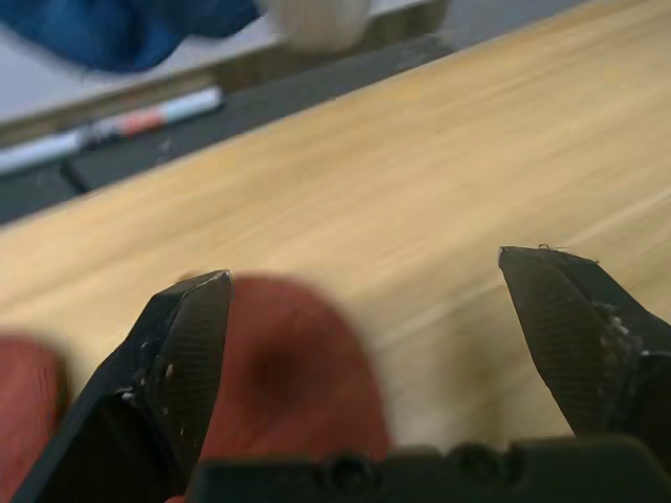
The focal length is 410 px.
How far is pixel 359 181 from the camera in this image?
0.149m

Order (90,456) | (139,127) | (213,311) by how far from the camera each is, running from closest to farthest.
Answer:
(90,456) < (213,311) < (139,127)

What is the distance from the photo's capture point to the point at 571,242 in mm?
136

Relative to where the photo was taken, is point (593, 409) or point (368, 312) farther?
point (368, 312)

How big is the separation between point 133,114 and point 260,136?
35.16 inches

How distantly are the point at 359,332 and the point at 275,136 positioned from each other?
0.084 meters

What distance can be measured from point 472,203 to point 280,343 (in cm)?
8.1

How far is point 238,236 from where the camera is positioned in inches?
5.58

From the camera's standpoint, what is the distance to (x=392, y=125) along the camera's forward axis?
162 mm

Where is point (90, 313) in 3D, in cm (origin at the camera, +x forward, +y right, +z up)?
(13.3, -8.0, -2.1)

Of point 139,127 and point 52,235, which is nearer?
point 52,235

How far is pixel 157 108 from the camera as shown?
91.5 centimetres

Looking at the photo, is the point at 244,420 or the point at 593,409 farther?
the point at 244,420

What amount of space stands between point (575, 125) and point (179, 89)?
948 millimetres

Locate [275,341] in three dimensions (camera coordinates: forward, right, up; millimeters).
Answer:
(116, -17, -26)

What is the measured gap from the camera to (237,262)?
5.38 inches

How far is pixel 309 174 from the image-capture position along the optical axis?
0.498ft

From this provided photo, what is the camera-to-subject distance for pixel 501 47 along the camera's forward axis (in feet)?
0.598

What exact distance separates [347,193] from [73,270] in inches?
3.85

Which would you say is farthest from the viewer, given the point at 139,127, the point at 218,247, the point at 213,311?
the point at 139,127

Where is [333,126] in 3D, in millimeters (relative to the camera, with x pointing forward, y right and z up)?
(163, 0, 48)

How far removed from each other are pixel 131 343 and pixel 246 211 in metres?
0.084

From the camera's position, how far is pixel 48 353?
127mm
